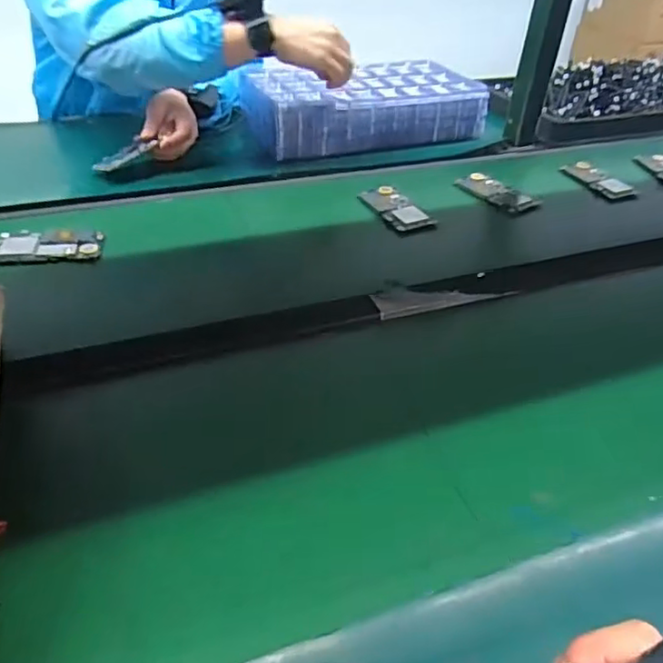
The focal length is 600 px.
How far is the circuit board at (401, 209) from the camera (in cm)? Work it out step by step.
Edges: (358, 195), (436, 224)
Actual size ≈ 11.8 cm
Size in pixels = √((436 − 358)² + (224 − 195)²) = 83 px
Depth = focal length × actual size ÷ size in pixels = 600 × 11.8 ÷ 83 = 85.3 cm
